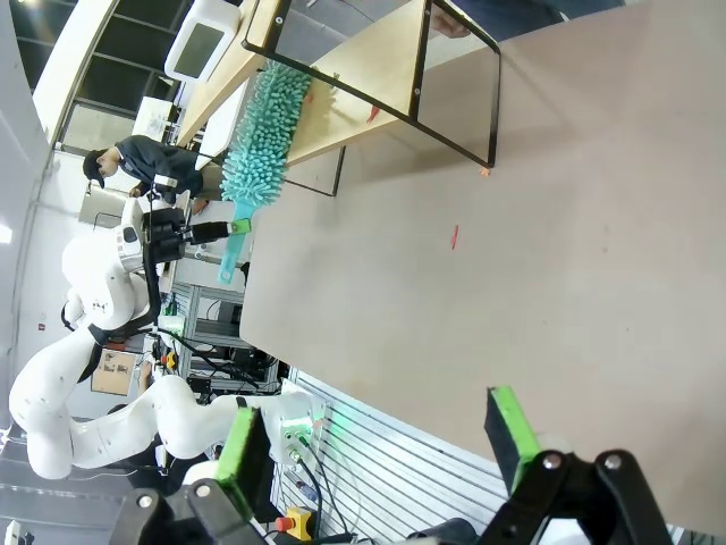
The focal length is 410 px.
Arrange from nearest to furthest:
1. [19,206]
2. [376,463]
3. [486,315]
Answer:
1. [486,315]
2. [376,463]
3. [19,206]

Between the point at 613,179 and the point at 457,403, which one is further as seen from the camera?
the point at 457,403

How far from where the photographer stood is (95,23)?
3.708 metres

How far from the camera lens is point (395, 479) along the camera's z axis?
761mm

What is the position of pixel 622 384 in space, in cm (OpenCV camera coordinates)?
(25.8, 10.4, 34.3)

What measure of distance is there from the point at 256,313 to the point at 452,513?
697mm

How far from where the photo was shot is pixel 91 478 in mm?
3306

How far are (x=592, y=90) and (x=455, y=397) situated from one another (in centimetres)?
43.2

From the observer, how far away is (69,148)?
4207mm

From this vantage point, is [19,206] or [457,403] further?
[19,206]

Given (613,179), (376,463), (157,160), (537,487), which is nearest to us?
(537,487)

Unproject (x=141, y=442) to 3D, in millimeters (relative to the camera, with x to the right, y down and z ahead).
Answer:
(-502, 364, 775)

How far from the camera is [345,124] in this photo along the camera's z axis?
1.766 feet

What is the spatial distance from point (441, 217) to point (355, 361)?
28.5cm

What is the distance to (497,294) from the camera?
1.610ft

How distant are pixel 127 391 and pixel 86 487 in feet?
5.869

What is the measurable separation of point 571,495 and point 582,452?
0.351 metres

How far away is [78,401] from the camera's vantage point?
4.652m

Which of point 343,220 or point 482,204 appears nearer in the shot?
point 482,204

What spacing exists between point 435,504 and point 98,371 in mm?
2942

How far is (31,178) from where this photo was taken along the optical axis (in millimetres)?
3739

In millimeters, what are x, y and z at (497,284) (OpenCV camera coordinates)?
(167, 5, 493)

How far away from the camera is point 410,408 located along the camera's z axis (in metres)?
0.574
